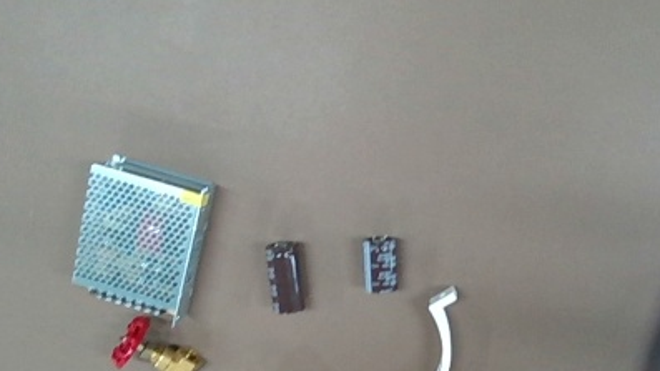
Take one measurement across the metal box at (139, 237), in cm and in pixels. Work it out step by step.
Actual size ≈ 10.5 cm
Edges: (82, 225), (199, 251)
Size in the image = √((199 − 82)² + (251 − 225)²) = 120 px
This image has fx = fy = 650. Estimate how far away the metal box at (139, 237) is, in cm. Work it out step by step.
Depth = focal length × actual size / size in the image = 650 × 10.5 / 120 = 56.9 cm
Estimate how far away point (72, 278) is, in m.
0.612
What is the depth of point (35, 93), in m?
0.575
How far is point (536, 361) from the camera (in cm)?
60.6
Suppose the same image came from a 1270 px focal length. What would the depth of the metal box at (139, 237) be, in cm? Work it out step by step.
Depth = focal length × actual size / size in the image = 1270 × 10.5 / 120 = 111.1 cm
